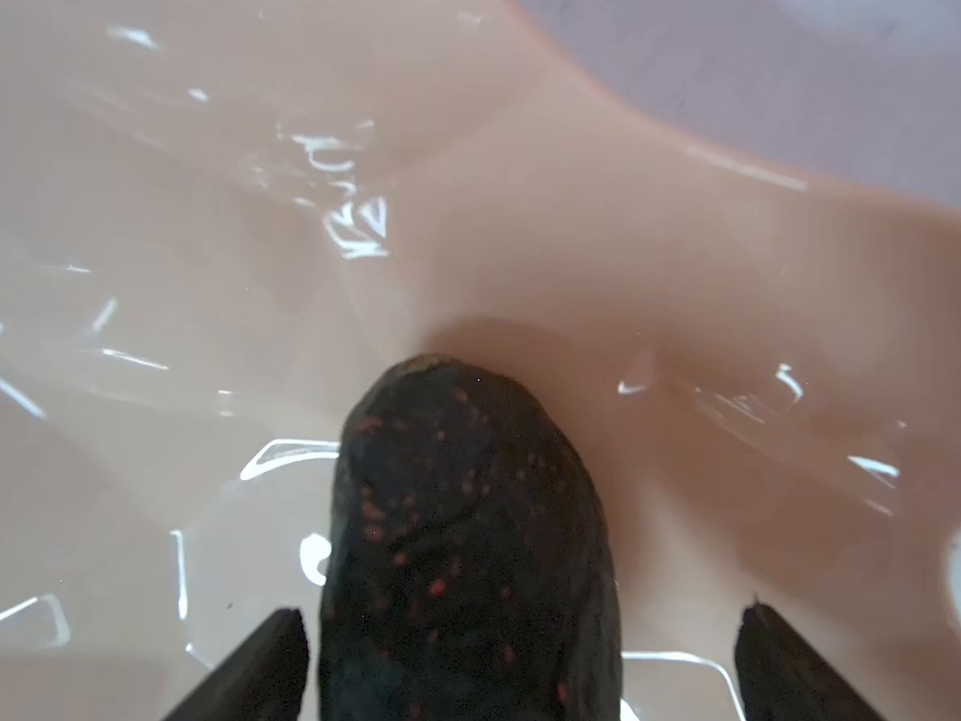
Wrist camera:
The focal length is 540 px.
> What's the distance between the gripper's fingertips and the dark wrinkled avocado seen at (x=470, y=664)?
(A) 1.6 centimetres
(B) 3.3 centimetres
A
